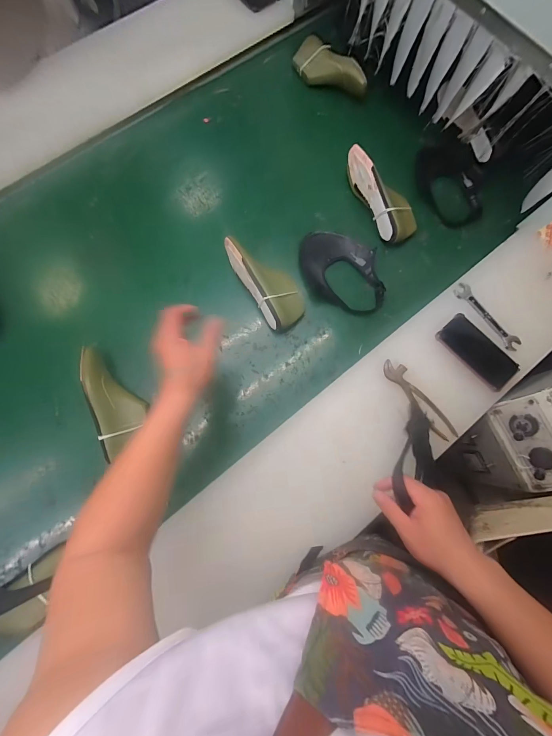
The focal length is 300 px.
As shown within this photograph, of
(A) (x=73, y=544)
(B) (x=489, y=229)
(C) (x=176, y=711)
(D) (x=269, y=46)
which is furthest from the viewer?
(D) (x=269, y=46)

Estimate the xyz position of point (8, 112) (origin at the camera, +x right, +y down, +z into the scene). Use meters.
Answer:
(-0.621, -0.593, 0.706)

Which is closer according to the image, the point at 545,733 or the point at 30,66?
the point at 545,733

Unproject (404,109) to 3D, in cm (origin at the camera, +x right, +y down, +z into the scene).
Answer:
(32.3, -65.0, 76.4)

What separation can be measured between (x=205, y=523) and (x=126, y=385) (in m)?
0.324

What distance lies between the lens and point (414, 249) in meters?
0.747

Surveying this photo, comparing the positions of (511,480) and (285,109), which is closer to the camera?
(511,480)

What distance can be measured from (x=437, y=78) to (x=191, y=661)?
105.0 centimetres

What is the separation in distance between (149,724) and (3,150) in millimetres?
1089

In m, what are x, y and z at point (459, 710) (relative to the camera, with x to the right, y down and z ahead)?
(0.118, 0.220, 0.195)

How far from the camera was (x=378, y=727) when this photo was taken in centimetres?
17.9

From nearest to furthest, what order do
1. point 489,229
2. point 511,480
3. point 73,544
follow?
point 73,544 → point 511,480 → point 489,229

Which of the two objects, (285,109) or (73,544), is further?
(285,109)

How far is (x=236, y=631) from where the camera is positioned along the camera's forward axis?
0.787ft

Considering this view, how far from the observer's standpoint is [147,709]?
0.591 ft

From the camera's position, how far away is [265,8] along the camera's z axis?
0.812 m

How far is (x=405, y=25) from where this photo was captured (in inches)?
25.78

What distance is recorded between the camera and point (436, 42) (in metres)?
0.633

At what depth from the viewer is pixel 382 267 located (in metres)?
0.730

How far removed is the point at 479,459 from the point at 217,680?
742 millimetres

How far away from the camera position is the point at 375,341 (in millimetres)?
684

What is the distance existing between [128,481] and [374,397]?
45.5 cm

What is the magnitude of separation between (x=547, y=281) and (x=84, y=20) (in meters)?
1.536
